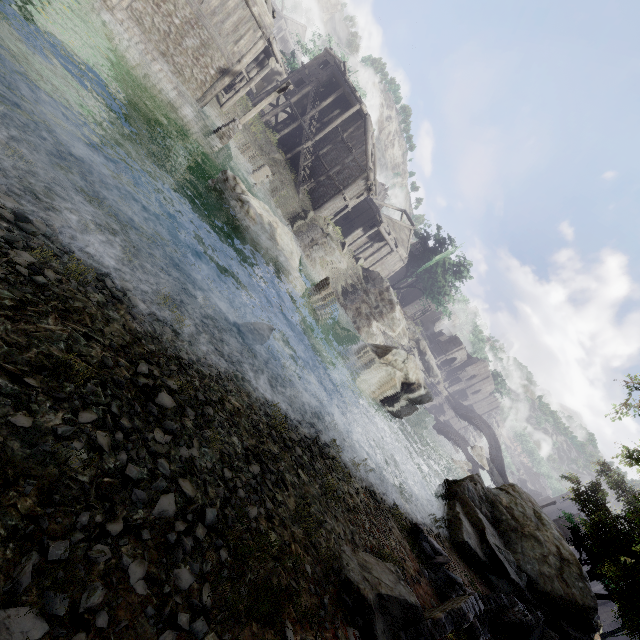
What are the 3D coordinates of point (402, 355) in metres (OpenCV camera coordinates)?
(5.02, 2.16, 19.45)

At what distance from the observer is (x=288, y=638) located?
298 centimetres

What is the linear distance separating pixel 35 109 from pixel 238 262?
7047 mm

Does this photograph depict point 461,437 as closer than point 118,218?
No

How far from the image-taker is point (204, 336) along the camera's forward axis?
6.51 meters

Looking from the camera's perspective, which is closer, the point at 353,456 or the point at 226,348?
the point at 226,348

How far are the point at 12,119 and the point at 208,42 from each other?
15666 mm

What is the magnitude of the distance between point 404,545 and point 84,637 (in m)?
7.36

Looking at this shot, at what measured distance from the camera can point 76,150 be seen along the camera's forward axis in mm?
7492

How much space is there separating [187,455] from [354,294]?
31145 millimetres

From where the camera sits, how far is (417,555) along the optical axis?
770 cm

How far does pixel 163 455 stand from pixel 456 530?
1265 centimetres

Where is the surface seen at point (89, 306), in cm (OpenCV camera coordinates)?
(-302, -18, 419)

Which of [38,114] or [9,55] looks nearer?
[38,114]

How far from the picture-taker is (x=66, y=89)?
892 cm

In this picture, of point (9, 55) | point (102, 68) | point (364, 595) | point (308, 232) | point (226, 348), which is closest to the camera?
point (364, 595)

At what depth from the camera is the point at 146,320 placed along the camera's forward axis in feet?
16.8

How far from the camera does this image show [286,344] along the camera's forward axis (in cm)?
1184

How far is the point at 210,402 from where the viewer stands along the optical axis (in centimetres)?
486

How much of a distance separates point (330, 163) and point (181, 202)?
2465 centimetres

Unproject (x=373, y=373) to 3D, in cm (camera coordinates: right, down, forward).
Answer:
(312, 312, 1864)

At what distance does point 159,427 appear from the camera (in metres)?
3.67

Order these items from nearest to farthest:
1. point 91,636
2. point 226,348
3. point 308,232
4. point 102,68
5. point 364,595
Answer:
point 91,636 → point 364,595 → point 226,348 → point 102,68 → point 308,232
